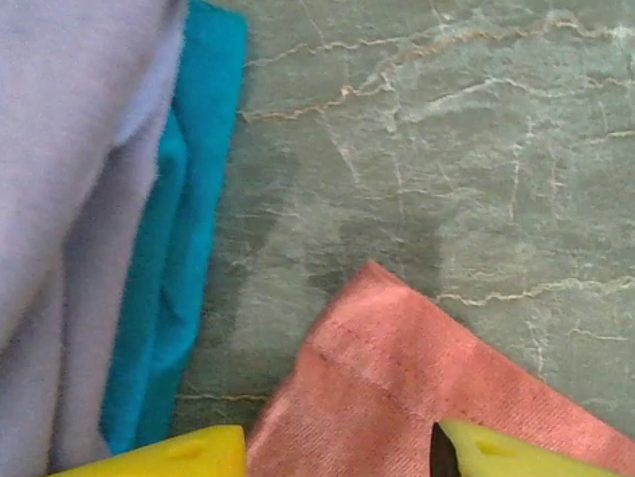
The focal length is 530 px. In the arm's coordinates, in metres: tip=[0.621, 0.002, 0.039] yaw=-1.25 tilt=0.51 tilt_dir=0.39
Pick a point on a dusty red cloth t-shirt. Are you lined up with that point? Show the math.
Dusty red cloth t-shirt: at (359, 374)
Where the gripper would land: (335, 424)
Error right in the picture ≈ 0.004 m
Error up in the picture ≈ 0.010 m
Picture right, in the arm's axes = (cos(yaw), sin(yaw)) = (cos(-1.25), sin(-1.25)) = (0.315, -0.949)
Picture up, in the arm's axes = (-sin(yaw), cos(yaw)) = (0.949, 0.315)
Move = error right × picture right + error up × picture up = 0.004 × (0.315, -0.949) + 0.010 × (0.949, 0.315) = (0.011, -0.001) m
New position = tip + move = (0.621, 0.002) + (0.011, -0.001) = (0.632, 0.001) m
Distance to move = √(0.011² + (-0.001)²) = 0.011 m
Lined up (within 0.02 m)? 0.011 < 0.02, so yes
